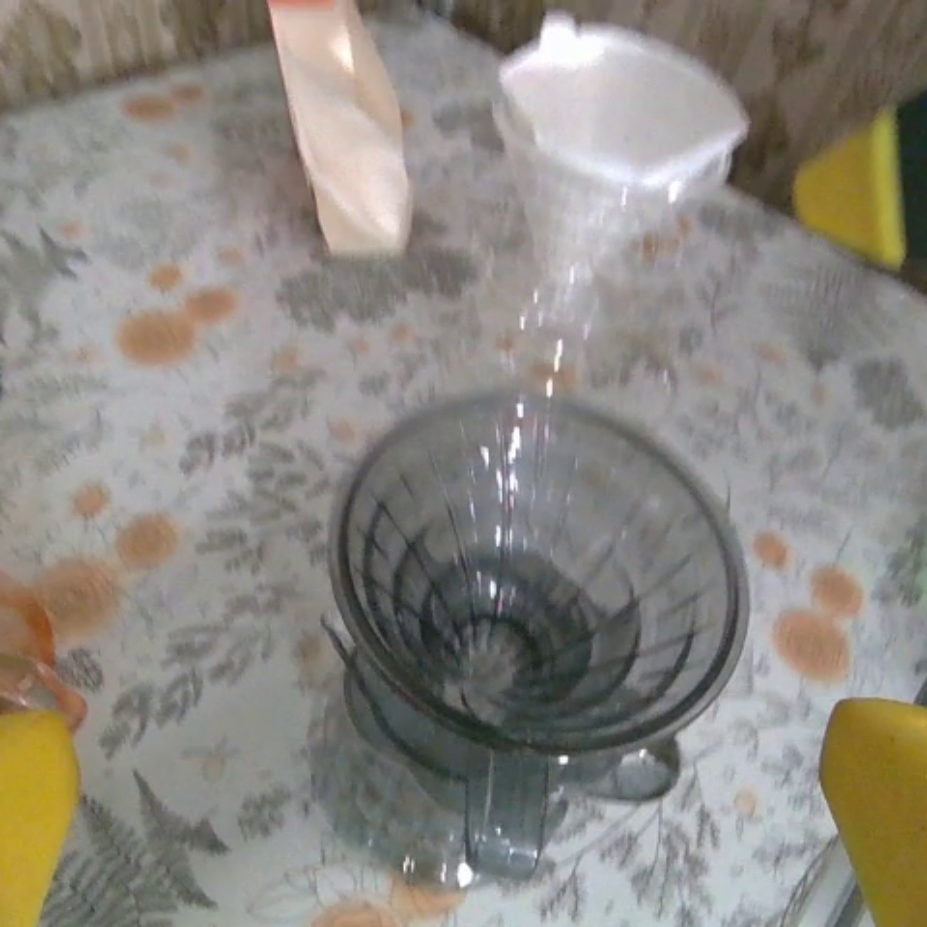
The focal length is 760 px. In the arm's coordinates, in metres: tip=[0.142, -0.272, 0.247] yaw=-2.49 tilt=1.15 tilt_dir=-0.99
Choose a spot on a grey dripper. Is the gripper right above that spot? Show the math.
Grey dripper: at (541, 580)
Where the gripper would land: below the image
Offset right in the image ≈ 0.050 m
Offset up in the image ≈ 0.093 m
Image right, in the arm's axes = (cos(yaw), sin(yaw)) = (cos(-2.49), sin(-2.49)) = (-0.795, -0.606)
Image up, in the arm's axes = (-sin(yaw), cos(yaw)) = (0.606, -0.795)
Move = offset right · image right + offset up · image up = 0.050 · (-0.795, -0.606) + 0.093 · (0.606, -0.795) = (0.017, -0.104) m
New position = tip + move = (0.142, -0.272) + (0.017, -0.104) = (0.159, -0.376) m
Length of the move = √(0.017² + (-0.104)²) = 0.105 m
Lined up (within 0.02 m)? 0.105 ≥ 0.02, so no
